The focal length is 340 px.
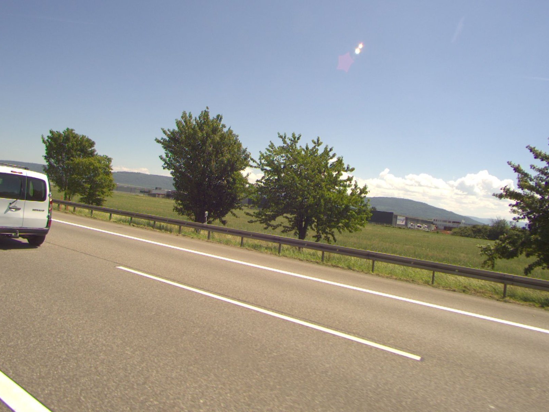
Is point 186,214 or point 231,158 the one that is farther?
point 186,214

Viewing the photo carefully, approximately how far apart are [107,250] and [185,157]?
43.2 ft

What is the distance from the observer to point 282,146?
19845mm

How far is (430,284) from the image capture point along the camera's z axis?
1131cm

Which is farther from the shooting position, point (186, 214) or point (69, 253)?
point (186, 214)

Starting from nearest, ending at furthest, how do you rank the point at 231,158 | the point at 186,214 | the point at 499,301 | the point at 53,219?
the point at 53,219 → the point at 499,301 → the point at 231,158 → the point at 186,214

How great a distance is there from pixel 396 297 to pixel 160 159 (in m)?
20.8

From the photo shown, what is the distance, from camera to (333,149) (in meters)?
19.4

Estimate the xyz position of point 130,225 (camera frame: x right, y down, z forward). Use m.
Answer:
(-8.00, 1.03, 18.55)

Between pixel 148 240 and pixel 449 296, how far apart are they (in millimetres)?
10556

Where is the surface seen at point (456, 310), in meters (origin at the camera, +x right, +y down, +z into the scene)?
(4.21, 2.34, 7.87)

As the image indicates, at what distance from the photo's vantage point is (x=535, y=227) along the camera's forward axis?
1330 cm

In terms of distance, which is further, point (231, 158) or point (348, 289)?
point (231, 158)

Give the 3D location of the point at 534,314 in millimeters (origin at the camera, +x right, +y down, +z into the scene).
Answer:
(6423, 2576, 8447)

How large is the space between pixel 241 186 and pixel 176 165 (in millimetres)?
7434

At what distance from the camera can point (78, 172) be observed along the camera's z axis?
31056 millimetres

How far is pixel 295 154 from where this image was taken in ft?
66.2

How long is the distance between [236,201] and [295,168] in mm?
4537

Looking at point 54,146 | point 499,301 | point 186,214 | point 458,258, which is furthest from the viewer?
point 458,258

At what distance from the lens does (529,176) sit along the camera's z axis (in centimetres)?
1312

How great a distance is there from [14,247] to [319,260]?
11.2 metres

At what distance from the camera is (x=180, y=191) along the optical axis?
74.9 feet

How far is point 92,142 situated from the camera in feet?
113
